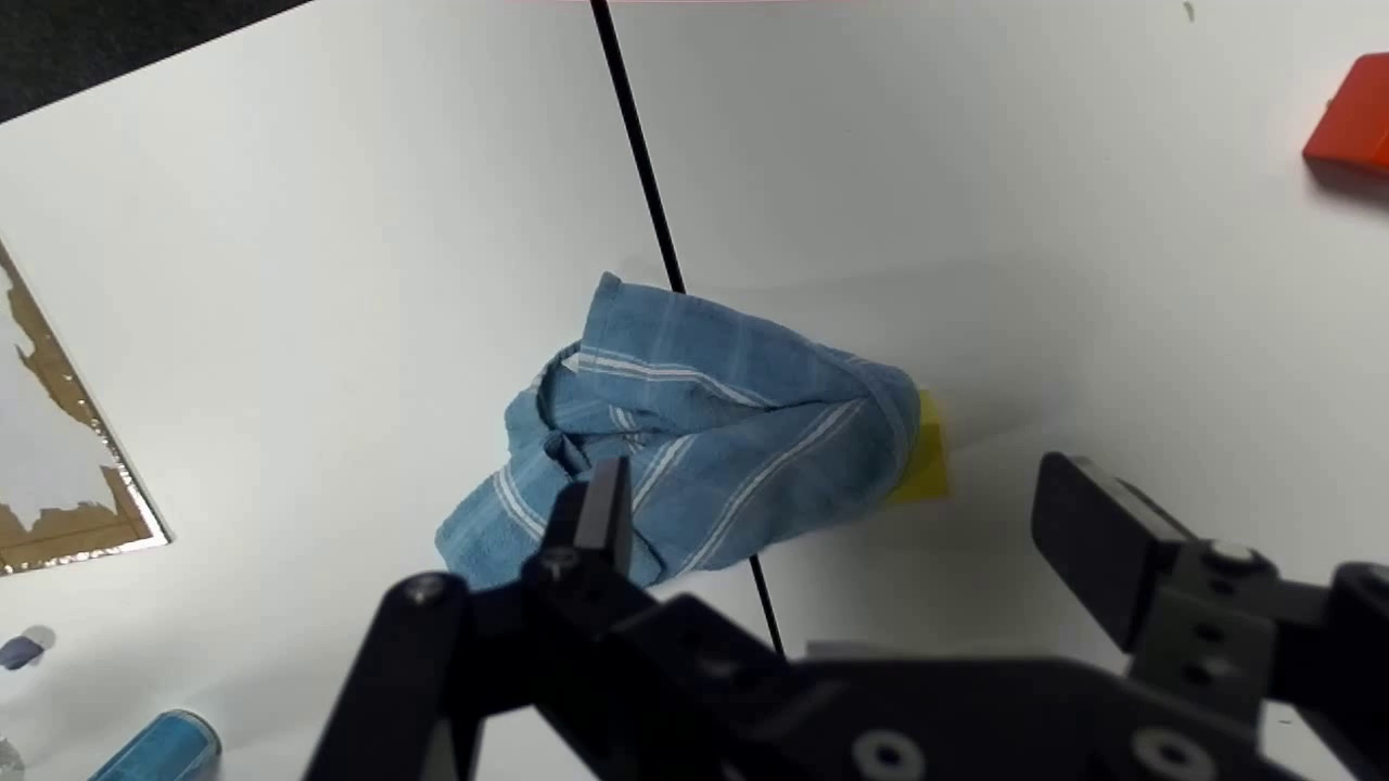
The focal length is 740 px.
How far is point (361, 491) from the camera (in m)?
0.567
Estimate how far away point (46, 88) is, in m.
1.325
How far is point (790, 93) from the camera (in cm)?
41.8
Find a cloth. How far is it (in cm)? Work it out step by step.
Position in the image: (749, 445)
Opposite edges: (505, 414), (833, 525)
Span in the image = √((833 - 505)² + (525 - 414)²) = 346 px
Actual span ≈ 21.8 cm
Depth = focal length · actual span / span in the image = 740 · 21.8 / 346 = 46.6 cm
